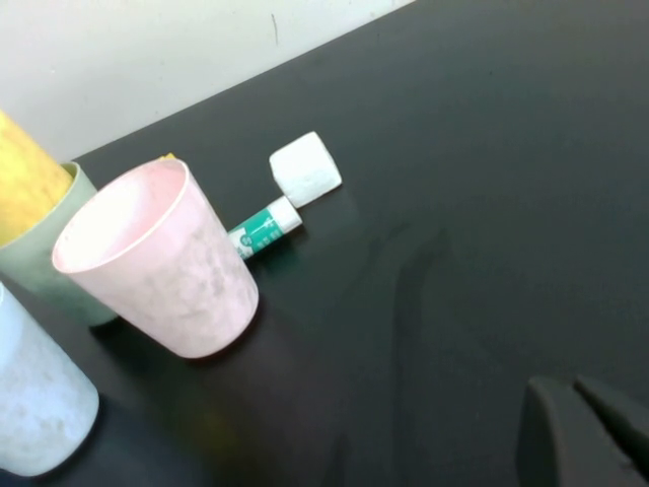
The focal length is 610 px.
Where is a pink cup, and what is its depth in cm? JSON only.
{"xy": [162, 265], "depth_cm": 24.7}
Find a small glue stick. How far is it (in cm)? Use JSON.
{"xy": [261, 227], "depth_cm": 32.5}
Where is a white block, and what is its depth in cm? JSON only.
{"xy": [304, 167], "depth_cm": 33.8}
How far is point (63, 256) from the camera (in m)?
0.27
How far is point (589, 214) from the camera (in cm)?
24.5
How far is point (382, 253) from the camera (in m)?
0.28
